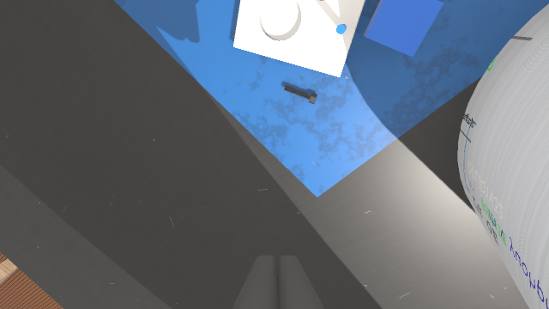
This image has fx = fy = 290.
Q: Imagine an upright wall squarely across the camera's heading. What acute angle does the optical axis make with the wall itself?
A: 28 degrees
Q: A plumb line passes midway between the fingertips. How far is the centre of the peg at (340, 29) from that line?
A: 75 millimetres
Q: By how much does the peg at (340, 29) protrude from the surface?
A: 31 millimetres
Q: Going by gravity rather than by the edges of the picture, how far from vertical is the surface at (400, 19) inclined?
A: 90 degrees
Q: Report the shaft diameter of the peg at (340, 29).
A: 5 millimetres
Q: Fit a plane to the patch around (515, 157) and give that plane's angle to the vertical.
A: 2 degrees
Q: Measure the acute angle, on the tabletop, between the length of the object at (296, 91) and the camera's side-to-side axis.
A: 18 degrees
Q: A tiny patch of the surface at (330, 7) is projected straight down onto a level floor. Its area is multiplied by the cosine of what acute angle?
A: 0 degrees
